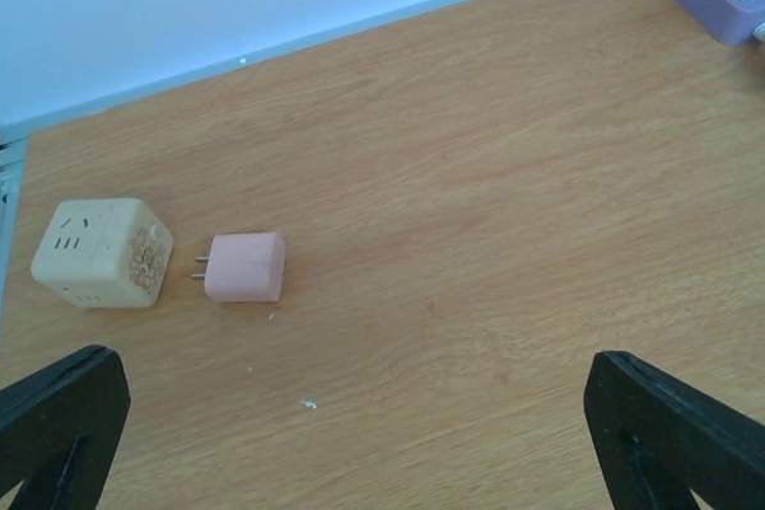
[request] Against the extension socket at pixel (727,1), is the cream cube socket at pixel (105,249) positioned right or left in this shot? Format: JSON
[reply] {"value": "left"}
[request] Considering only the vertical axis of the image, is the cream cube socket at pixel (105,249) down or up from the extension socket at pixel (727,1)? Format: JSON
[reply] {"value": "down"}
